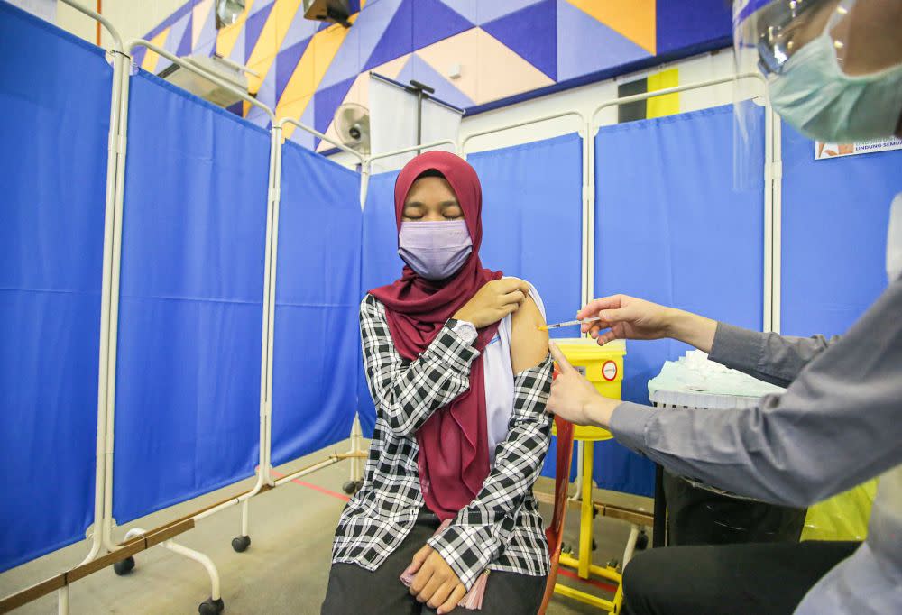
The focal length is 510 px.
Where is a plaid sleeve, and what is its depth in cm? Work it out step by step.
Pixel: (502, 481)
Endpoints: (461, 581), (549, 357)
Size in the image = √((549 - 461)² + (581 - 357)²) = 241 px
Actual size ≈ 42.7 cm
Distance from the camera = focal length · actual size / size in the image = 510 · 42.7 / 241 = 90.4 cm
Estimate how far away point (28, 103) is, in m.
1.145
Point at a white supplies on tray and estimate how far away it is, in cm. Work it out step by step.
Pixel: (704, 384)
Endpoints: (648, 380), (784, 390)
Size in the image = √((784 - 648)² + (390 - 380)²) = 136 px
Actual size ≈ 30.7 cm
Distance from the camera = focal length · actual size / size in the image = 510 · 30.7 / 136 = 115.1 cm
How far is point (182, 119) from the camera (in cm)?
147.4
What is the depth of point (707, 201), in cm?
164.7
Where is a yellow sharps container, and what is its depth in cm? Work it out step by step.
Pixel: (608, 386)
Endpoints: (592, 605), (594, 343)
Size in the image = √((594 - 592)² + (605 - 343)²) = 262 px
Actual size ≈ 70.3 cm
Distance from the camera = focal length · actual size / size in the image = 510 · 70.3 / 262 = 136.8 cm
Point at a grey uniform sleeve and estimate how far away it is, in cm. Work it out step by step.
Pixel: (766, 353)
Endpoints: (711, 348), (838, 340)
Size in the image = √((838 - 711)² + (348 - 340)²) = 127 px
Actual size ≈ 23.9 cm
Distance from the camera = focal length · actual size / size in the image = 510 · 23.9 / 127 = 96.0 cm
